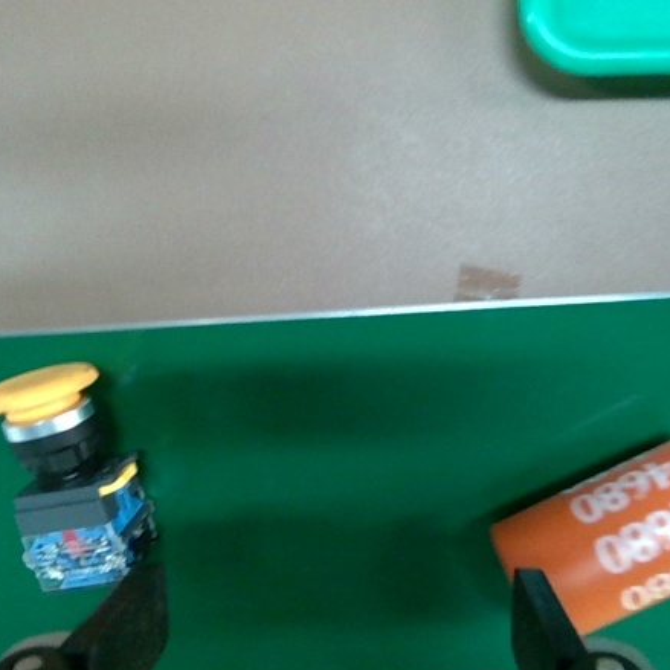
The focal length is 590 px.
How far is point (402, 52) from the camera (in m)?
0.26
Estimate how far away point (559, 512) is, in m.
0.20
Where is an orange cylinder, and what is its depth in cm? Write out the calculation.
Location: (635, 531)
Endpoints: (606, 472), (663, 600)
Apparent size = √((663 - 606)² + (600 - 472)²) = 140 px
Real size ≈ 4.4 cm
Distance = focal length × real size / apparent size = 590 × 4.4 / 140 = 18.5 cm
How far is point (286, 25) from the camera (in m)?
0.27
